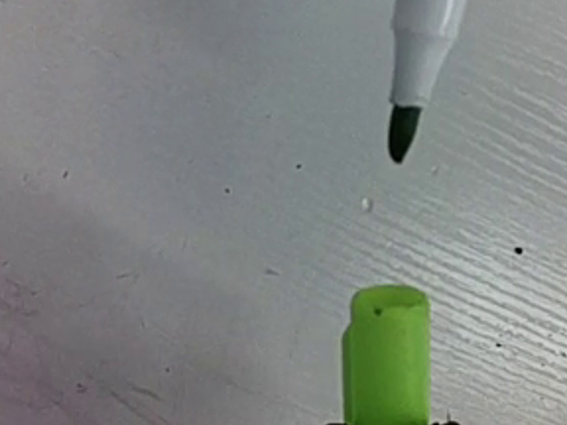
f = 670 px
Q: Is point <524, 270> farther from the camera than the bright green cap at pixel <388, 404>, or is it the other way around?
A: That's point <524, 270>.
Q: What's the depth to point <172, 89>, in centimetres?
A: 21 centimetres or so.
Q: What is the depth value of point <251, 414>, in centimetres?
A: About 20 centimetres.
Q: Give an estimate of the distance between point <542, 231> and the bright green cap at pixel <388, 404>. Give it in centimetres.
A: Straight line: 13 centimetres.
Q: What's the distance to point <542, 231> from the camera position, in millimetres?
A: Approximately 202 millimetres.
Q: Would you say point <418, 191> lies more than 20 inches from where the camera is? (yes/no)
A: no
